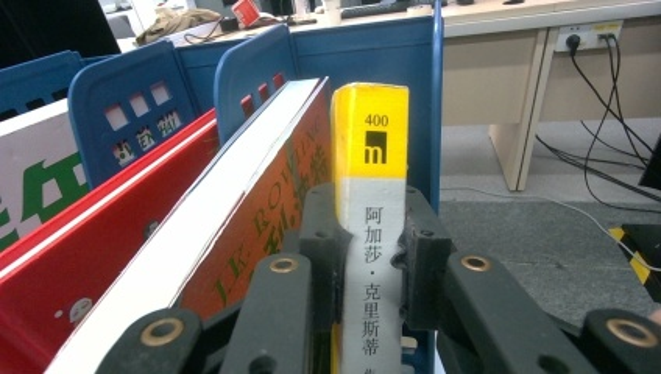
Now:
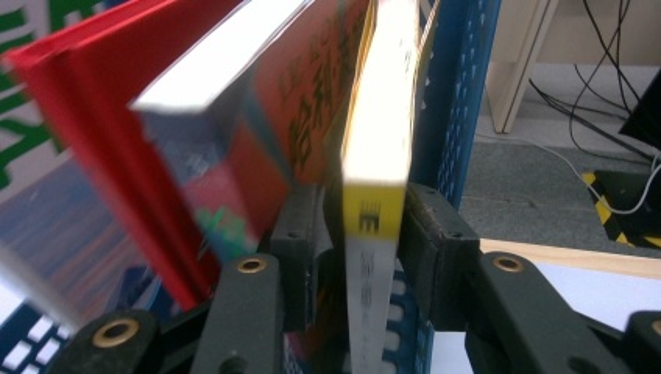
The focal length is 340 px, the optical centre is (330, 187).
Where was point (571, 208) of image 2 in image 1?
[603, 267]
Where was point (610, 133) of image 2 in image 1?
[630, 183]
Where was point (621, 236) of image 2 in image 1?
out of view
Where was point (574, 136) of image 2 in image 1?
[592, 189]
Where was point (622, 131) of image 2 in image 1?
[643, 183]
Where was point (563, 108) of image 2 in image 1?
[575, 161]
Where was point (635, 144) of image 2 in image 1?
[660, 193]
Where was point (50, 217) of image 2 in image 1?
out of view
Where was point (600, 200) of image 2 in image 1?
[635, 256]
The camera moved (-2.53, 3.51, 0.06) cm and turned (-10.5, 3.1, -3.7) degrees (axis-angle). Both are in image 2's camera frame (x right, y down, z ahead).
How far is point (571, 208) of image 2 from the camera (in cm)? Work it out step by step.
Same point in image 1: (603, 267)
Lens distortion: small
With the camera's turn undone = (603, 267) rotated by (10.5, -3.1, 3.7) degrees = (563, 217)
Shift in y = 217 - 208 = 9 px, too small to triangulate
Estimated depth: about 118.7 cm
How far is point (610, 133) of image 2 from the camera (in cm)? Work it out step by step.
Same point in image 1: (630, 183)
Lens distortion: small
With the camera's turn undone = (630, 183) rotated by (10.5, -3.1, 3.7) degrees = (604, 140)
Shift in y = 140 - 133 = 7 px, too small to triangulate
Estimated depth: about 146.6 cm
